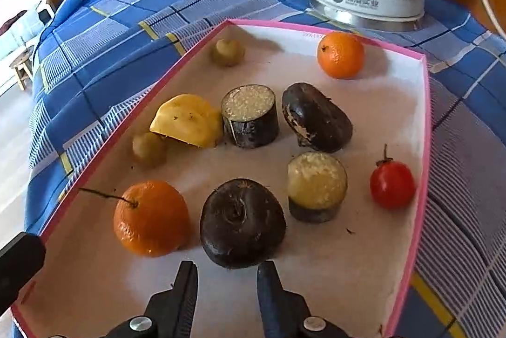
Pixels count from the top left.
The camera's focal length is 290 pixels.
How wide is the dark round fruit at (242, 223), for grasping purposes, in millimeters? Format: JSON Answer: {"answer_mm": 42}
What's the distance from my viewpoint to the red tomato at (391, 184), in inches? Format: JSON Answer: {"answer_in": 5.2}
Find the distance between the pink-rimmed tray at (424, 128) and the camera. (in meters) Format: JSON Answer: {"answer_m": 0.136}
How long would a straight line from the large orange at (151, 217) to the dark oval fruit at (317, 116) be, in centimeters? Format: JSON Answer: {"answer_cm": 10.1}
